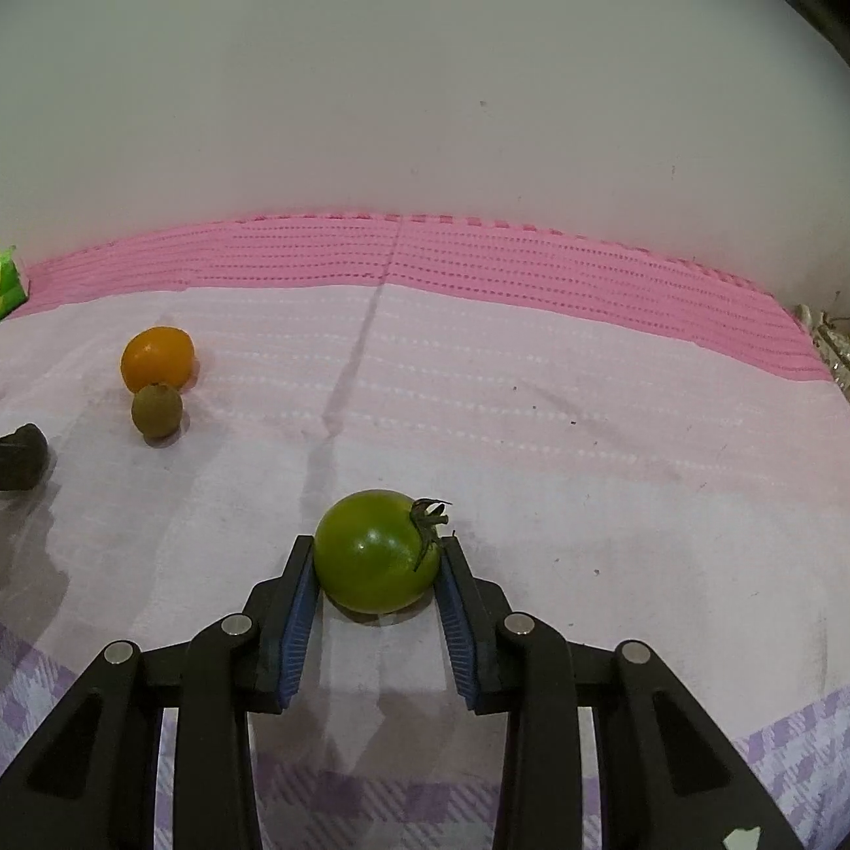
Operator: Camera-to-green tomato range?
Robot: Roughly 3.9 inches from the viewpoint.
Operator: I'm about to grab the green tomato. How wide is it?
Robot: The green tomato: about 1.4 inches.
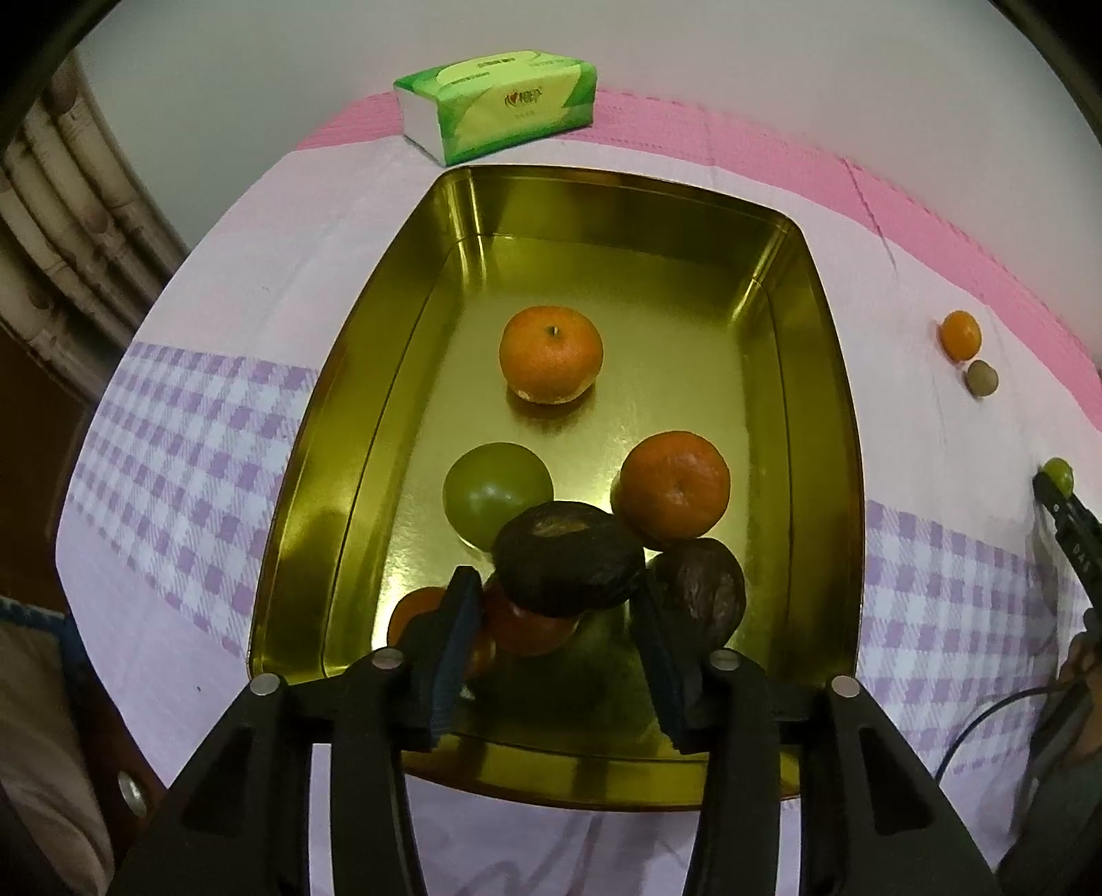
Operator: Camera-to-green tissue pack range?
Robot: Roughly 8.3 inches from the viewpoint.
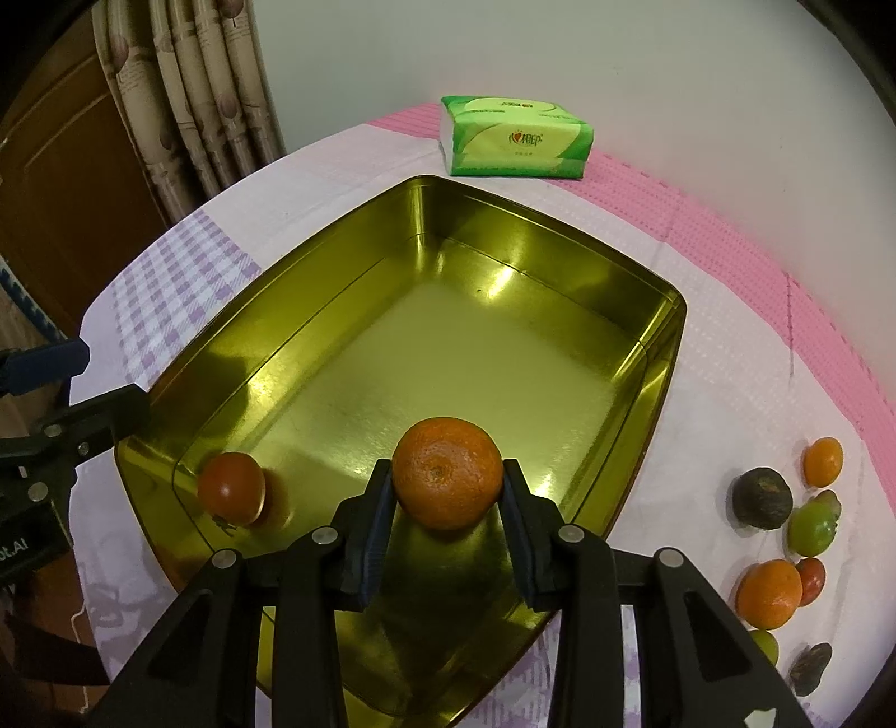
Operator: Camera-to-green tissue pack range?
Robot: Roughly 9.5 inches from the viewpoint.
